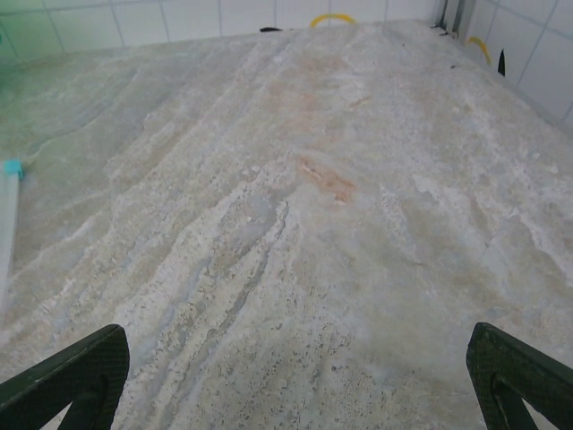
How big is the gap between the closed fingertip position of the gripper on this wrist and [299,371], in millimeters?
57

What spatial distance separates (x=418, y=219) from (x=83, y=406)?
0.176 m

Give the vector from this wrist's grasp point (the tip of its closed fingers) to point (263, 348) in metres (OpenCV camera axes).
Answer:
(-0.013, 0.023, 0.057)

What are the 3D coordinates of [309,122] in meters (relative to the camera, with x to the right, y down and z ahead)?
(0.016, -0.075, 0.281)

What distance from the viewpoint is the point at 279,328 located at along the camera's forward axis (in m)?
0.158

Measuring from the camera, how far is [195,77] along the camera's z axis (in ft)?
1.156

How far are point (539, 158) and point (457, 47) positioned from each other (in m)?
0.199

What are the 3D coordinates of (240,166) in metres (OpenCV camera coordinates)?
(-0.034, -0.034, 0.245)

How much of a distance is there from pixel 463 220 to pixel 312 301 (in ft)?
0.329

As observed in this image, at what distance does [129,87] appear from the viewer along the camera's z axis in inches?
13.58

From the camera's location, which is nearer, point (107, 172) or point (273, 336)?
point (273, 336)

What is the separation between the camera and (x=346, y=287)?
0.172 meters

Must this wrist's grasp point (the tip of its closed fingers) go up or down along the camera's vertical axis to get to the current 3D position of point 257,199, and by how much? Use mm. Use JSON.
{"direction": "up", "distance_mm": 45}

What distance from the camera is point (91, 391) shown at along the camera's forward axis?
82mm

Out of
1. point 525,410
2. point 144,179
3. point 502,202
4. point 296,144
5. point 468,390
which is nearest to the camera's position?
point 525,410

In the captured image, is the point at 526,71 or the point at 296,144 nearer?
the point at 296,144

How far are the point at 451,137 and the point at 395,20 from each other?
318 millimetres

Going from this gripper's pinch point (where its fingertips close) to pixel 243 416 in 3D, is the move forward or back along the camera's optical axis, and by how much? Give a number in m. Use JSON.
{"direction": "forward", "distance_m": 0.038}

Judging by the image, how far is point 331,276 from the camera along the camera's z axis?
17.7 cm

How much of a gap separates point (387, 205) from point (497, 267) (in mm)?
66

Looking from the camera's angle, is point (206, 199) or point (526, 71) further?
point (526, 71)

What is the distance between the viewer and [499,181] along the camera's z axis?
220 millimetres

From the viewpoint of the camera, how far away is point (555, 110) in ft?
1.130

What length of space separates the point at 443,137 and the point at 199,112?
199 millimetres

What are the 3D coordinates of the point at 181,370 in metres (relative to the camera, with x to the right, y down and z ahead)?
(-0.046, 0.065, 0.147)

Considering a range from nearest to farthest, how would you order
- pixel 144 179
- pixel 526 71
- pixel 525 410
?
pixel 525 410, pixel 144 179, pixel 526 71

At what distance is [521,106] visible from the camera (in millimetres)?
283
